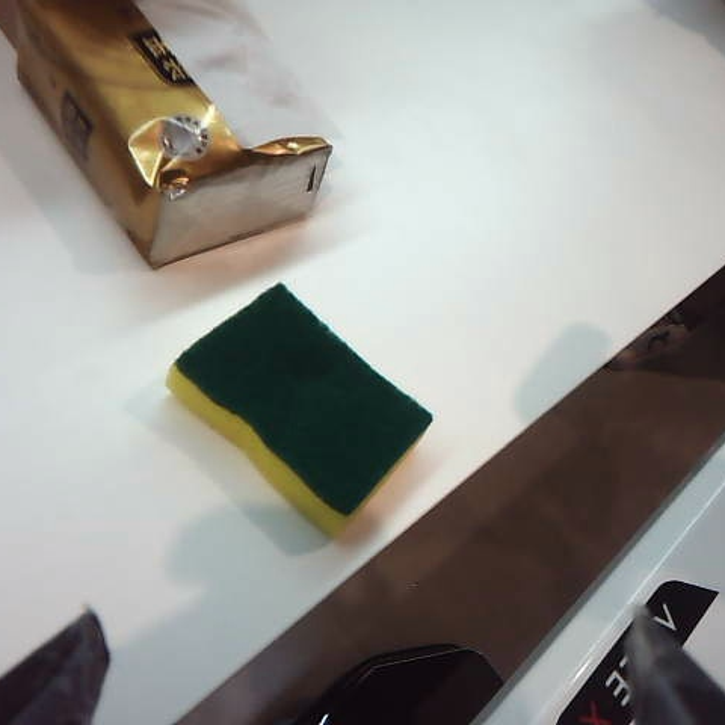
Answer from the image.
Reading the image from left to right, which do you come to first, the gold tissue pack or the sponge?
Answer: the gold tissue pack
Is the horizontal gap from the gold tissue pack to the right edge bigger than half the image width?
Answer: yes
